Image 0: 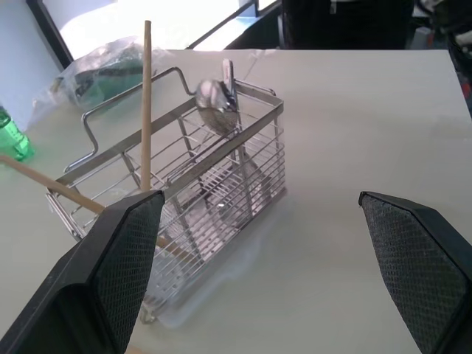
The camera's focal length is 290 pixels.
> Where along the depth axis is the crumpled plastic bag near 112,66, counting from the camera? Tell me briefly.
57.5 cm, roughly.
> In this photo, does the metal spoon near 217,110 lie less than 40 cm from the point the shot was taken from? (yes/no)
yes
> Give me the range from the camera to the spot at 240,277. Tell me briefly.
Roughly 29.7 cm from the viewpoint.
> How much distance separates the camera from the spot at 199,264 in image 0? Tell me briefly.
Roughly 31.0 cm.
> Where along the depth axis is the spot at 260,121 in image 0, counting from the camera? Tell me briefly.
Approximately 26.4 cm.
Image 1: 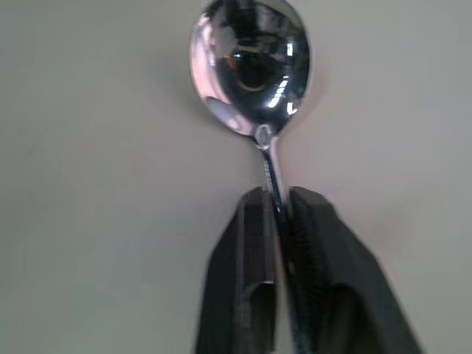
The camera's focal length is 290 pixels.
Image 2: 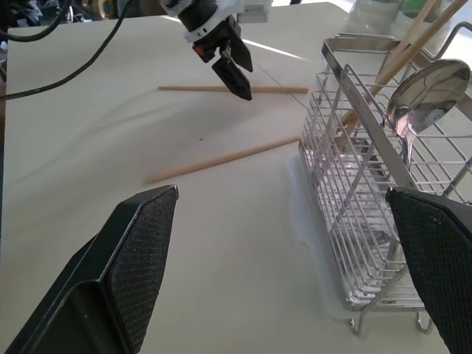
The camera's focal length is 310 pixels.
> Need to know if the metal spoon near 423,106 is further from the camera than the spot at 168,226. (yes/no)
yes
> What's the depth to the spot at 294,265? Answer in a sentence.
I'd say 26.5 cm.
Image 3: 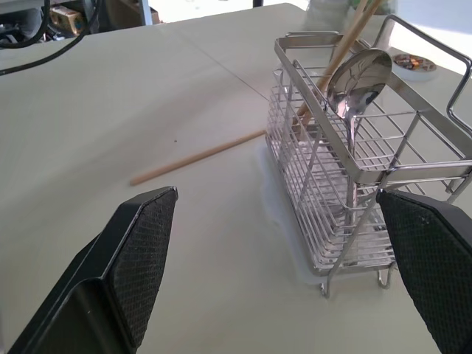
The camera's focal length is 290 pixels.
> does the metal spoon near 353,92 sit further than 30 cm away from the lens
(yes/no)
no
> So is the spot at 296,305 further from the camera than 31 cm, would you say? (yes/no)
no
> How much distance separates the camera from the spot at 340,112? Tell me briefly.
Depth: 21.0 cm.
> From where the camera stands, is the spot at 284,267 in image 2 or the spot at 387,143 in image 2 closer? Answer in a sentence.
The closer one is the spot at 387,143 in image 2.
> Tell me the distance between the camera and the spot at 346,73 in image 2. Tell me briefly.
Looks like 23.6 cm.
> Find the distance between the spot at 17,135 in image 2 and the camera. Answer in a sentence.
It's roughly 36.1 cm from the lens.
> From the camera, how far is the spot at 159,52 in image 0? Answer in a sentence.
Its depth is about 65.0 cm.
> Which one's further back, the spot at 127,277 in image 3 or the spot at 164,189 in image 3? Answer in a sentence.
The spot at 164,189 in image 3 is the more distant one.
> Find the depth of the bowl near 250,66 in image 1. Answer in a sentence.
The bowl near 250,66 in image 1 sits about 10.4 cm away.
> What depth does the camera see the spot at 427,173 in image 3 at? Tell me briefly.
Close to 16.6 cm.
